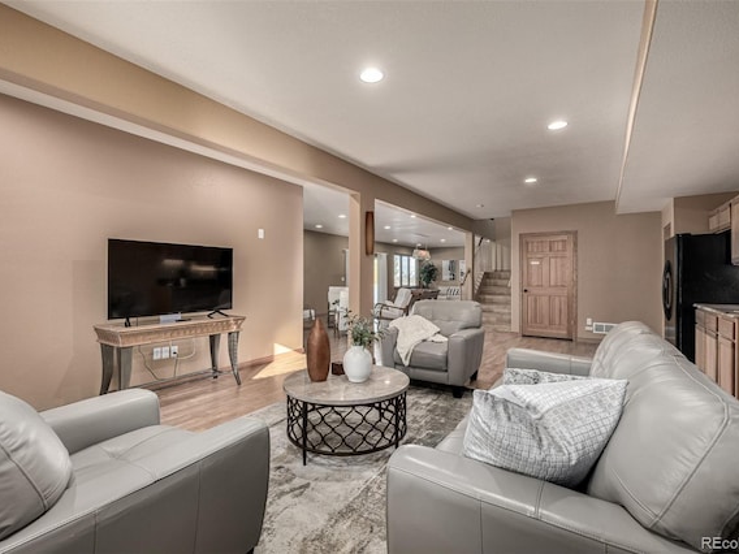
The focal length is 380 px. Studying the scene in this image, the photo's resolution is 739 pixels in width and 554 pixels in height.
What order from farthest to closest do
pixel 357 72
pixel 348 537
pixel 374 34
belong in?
pixel 357 72 > pixel 374 34 > pixel 348 537

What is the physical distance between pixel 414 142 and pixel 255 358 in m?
3.29

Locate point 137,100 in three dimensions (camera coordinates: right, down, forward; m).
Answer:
(-1.50, -1.14, 2.42)

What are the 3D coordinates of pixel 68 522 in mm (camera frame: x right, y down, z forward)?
(-706, 575, 881)

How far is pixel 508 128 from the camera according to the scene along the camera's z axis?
11.0 ft

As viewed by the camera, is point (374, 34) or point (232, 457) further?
point (374, 34)

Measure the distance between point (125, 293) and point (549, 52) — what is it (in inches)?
151

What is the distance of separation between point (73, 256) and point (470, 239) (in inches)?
294

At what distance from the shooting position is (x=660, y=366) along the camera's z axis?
121 cm

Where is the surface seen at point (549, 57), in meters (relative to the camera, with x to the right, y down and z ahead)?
(1.09, -1.33, 2.27)

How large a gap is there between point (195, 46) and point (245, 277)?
300 centimetres

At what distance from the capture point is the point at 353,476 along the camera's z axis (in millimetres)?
2139

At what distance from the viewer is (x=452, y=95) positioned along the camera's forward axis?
2.76 meters

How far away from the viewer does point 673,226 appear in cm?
514

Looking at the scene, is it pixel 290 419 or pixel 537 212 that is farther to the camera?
pixel 537 212

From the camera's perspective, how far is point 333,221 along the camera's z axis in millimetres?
8695

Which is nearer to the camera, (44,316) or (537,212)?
(44,316)

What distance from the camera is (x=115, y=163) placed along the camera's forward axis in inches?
139

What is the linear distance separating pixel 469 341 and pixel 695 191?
3769 millimetres

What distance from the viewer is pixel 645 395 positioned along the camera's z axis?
104 centimetres

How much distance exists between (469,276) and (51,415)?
26.4 ft

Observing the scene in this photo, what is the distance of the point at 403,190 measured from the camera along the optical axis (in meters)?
5.62

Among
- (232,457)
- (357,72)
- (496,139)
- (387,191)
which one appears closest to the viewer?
(232,457)
